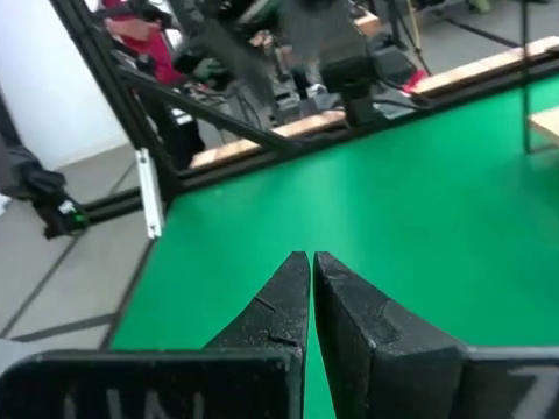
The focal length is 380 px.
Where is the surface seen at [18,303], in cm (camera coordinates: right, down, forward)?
(-157.2, 56.4, 225.8)

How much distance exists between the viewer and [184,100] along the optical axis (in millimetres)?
622

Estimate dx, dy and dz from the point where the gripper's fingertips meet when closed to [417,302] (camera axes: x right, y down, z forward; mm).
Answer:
(110, 62, 220)

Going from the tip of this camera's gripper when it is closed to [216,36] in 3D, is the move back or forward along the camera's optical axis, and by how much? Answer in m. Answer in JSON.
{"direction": "forward", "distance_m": 0.170}

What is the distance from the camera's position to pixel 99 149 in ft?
12.939

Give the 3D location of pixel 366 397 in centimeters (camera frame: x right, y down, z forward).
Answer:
(1.5, 3.2, 6.4)

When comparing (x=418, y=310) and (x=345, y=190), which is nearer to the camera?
(x=418, y=310)

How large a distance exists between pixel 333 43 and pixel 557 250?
15.91 inches

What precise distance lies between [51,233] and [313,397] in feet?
2.229

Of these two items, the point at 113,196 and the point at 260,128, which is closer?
the point at 260,128

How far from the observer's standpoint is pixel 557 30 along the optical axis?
2.985m

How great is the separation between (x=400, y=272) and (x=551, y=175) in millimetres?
206

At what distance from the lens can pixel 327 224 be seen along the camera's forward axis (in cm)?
47.0

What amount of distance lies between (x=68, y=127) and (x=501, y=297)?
425.1 centimetres

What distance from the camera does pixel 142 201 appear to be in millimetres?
700

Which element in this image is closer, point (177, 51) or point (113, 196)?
point (177, 51)

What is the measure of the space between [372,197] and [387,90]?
0.878ft

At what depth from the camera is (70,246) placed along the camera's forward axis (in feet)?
8.827

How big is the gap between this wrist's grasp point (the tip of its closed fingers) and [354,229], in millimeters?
343

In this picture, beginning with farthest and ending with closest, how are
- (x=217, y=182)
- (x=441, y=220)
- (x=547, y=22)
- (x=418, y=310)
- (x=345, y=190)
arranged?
(x=547, y=22), (x=217, y=182), (x=345, y=190), (x=441, y=220), (x=418, y=310)

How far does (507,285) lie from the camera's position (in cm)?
31.1

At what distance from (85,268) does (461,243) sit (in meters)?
2.403

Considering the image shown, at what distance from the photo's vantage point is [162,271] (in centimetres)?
51.2

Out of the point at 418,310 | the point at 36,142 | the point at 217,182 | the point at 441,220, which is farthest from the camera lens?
the point at 36,142

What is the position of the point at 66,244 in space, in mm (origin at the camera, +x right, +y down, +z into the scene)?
(-1547, 259, 2745)

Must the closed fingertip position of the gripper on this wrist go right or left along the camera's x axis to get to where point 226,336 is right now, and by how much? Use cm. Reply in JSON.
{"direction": "left", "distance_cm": 2.0}

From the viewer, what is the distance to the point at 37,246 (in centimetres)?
290.6
